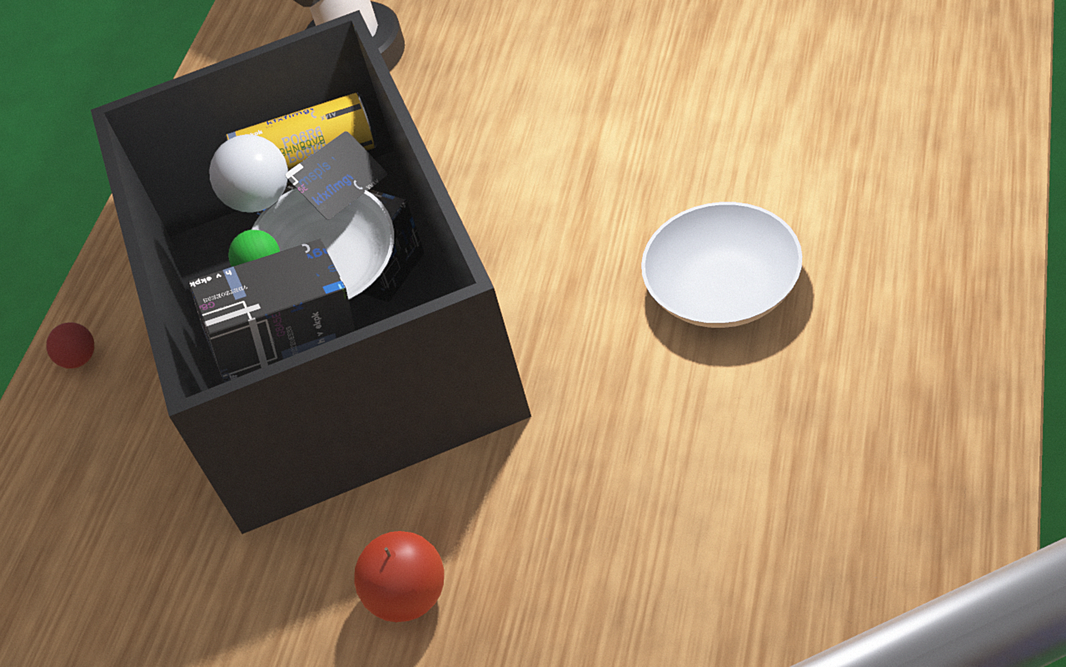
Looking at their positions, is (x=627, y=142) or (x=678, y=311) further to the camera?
(x=627, y=142)

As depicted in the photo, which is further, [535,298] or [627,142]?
[627,142]

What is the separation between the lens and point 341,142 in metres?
1.294

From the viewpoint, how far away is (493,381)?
1.189m

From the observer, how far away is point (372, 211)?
1284 mm

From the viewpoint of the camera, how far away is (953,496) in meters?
1.126

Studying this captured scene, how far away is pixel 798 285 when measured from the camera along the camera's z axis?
4.200ft

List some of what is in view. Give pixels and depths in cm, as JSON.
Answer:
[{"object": "card", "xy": [336, 175], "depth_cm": 127.5}, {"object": "ball", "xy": [70, 345], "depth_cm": 133.2}]

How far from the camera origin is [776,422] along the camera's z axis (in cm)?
119.5

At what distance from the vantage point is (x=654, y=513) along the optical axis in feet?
3.810

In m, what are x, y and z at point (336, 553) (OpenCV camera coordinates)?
(-0.159, 0.178, 1.188)

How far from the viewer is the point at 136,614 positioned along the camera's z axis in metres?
1.183

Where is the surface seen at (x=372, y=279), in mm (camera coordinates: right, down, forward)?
(-135, -45, 1237)

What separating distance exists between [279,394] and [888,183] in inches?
23.36

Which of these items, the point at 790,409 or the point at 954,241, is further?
the point at 954,241

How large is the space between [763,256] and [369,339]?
0.387m

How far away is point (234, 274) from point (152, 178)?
28.1cm

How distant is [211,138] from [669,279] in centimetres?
45.4
